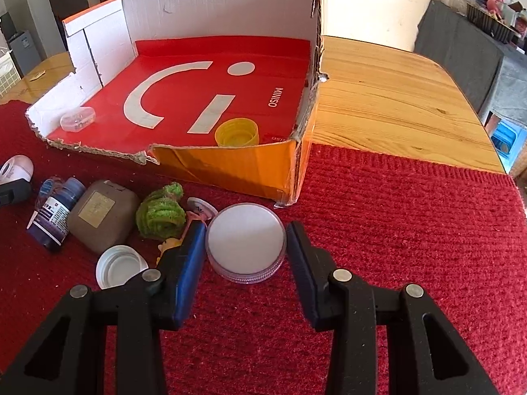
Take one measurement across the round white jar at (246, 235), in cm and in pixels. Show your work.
Actual size ≈ 3.9 cm
Opposite edges: (246, 202), (246, 284)
Apparent size = 284 - 202 = 82 px
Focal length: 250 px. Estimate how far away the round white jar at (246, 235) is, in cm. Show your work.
Distance = focal length × actual size / apparent size = 250 × 3.9 / 82 = 11.9 cm
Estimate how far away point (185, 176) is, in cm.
17.3
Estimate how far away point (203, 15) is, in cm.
28.4
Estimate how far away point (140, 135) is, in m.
0.216
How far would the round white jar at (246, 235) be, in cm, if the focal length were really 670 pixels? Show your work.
Distance = focal length × actual size / apparent size = 670 × 3.9 / 82 = 31.9 cm
